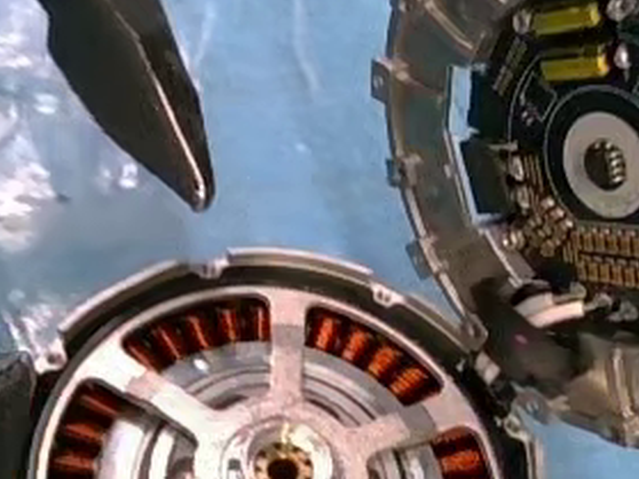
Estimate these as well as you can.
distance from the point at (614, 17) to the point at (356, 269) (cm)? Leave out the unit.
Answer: 6.5
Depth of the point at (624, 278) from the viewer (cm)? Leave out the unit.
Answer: 13.5
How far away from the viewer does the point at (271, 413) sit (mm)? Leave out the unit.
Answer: 150
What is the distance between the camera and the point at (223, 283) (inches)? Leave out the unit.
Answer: 6.5
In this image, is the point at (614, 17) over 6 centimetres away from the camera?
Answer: Yes.
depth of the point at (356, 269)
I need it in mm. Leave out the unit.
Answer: 169
